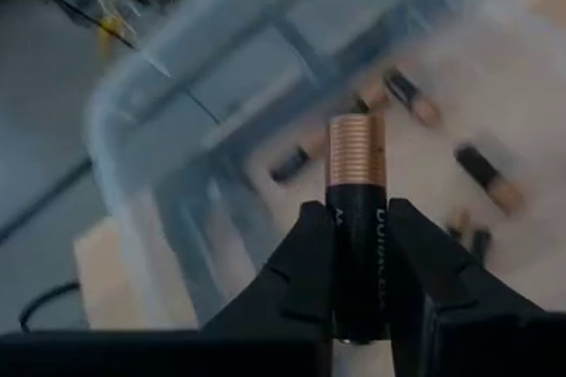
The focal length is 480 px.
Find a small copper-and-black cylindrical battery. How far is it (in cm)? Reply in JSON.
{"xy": [357, 130], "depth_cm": 10.2}
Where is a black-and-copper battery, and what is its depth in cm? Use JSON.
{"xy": [504, 193], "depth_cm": 28.4}
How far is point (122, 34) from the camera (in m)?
1.99
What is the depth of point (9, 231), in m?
1.90
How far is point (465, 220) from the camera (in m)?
0.29
